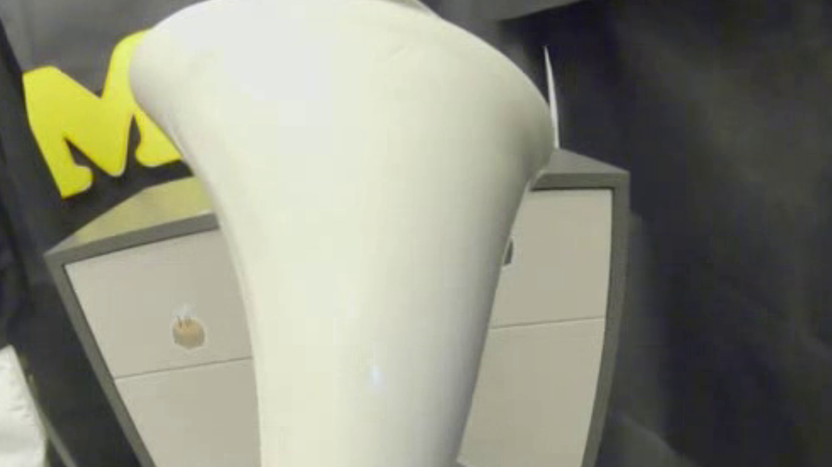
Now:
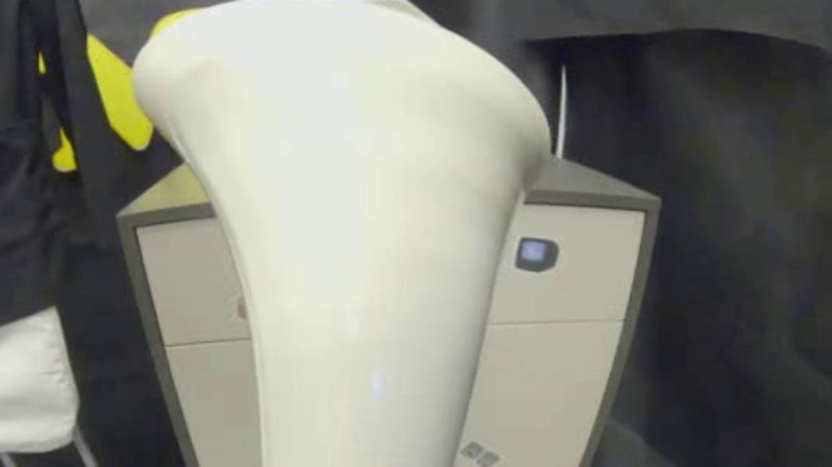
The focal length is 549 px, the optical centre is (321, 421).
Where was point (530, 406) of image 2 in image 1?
[510, 419]
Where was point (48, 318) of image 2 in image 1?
[6, 357]
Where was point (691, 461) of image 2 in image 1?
[715, 465]
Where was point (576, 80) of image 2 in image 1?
[561, 60]
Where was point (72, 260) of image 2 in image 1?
[26, 299]
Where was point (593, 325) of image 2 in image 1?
[568, 325]
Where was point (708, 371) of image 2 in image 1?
[726, 365]
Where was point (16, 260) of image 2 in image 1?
out of view
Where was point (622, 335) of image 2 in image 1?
[605, 334]
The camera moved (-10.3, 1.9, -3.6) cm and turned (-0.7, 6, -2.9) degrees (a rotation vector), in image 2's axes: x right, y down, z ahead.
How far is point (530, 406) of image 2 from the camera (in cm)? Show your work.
In image 1: (510, 419)
Lens distortion: too large to triangulate
Depth by eye ~ 60.4 cm
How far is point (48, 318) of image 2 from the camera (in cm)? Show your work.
In image 1: (6, 357)
Lens distortion: too large to triangulate
Depth by eye ~ 53.2 cm
